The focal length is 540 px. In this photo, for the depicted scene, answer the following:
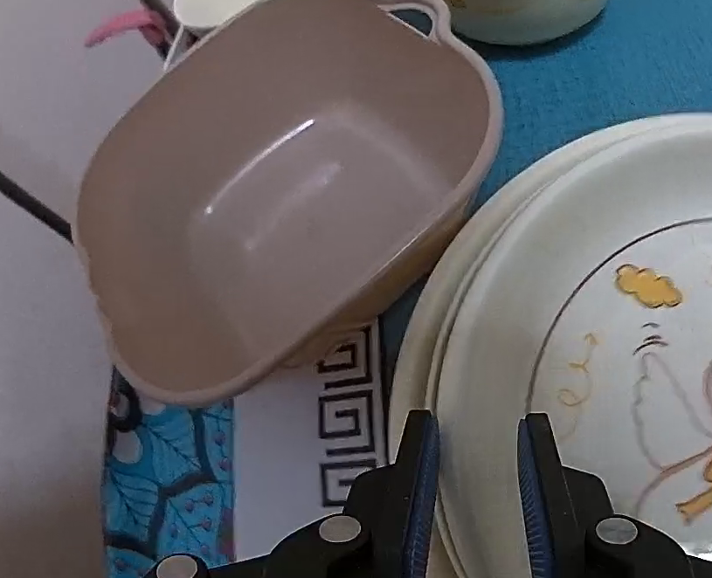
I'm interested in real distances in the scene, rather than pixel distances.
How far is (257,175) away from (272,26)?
7.5cm

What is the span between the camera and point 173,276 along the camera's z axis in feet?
0.800

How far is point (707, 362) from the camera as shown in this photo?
5.34 inches

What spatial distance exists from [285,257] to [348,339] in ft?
0.173

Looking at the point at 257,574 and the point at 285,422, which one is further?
the point at 285,422

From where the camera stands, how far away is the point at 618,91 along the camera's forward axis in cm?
22.8

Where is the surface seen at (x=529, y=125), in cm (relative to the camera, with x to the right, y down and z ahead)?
(8.0, -7.9, 23.6)

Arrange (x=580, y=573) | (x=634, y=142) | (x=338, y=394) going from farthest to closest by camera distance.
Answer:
(x=338, y=394) → (x=634, y=142) → (x=580, y=573)

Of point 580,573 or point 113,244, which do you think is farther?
point 113,244

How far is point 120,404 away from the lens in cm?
24.9

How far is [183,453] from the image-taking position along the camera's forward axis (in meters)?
0.226

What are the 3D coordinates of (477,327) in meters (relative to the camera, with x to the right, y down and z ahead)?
(0.032, 0.010, 0.138)

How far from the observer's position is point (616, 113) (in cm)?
22.3

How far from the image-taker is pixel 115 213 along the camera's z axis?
0.760 feet

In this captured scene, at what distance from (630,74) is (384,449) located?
21.5cm

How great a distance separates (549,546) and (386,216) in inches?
6.97

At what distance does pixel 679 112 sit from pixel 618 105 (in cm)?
3.1

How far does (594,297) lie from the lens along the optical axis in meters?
0.153

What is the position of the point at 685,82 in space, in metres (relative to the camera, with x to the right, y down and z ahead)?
(0.161, -0.109, 0.219)

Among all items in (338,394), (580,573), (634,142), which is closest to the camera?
(580,573)

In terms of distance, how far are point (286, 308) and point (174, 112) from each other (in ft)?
0.365

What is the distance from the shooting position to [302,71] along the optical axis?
0.816ft

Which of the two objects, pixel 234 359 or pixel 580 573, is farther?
pixel 234 359
